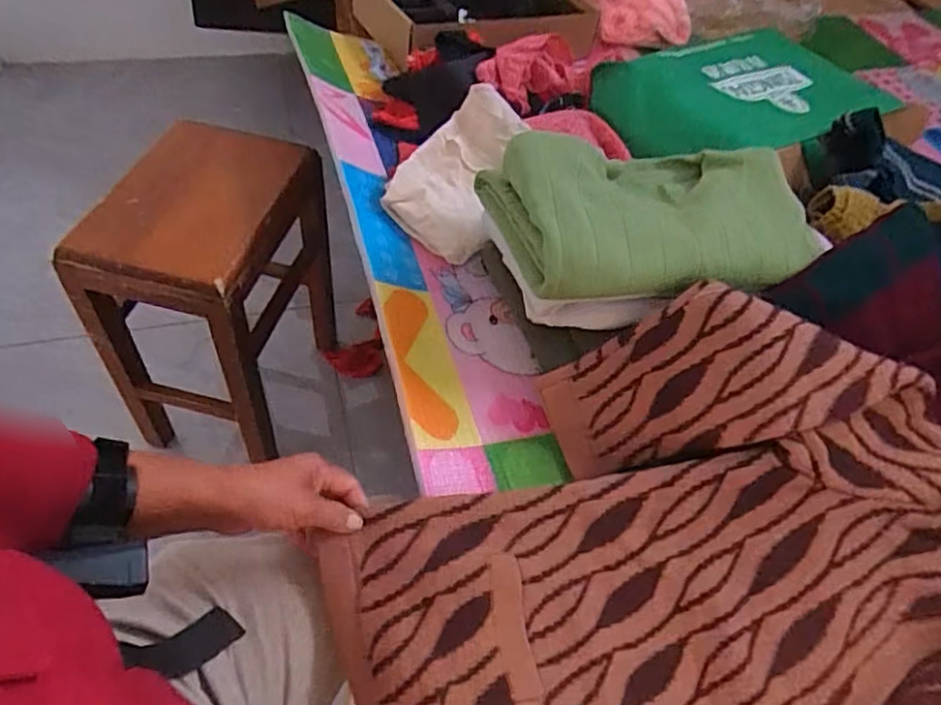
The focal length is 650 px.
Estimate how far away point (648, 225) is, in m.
0.611
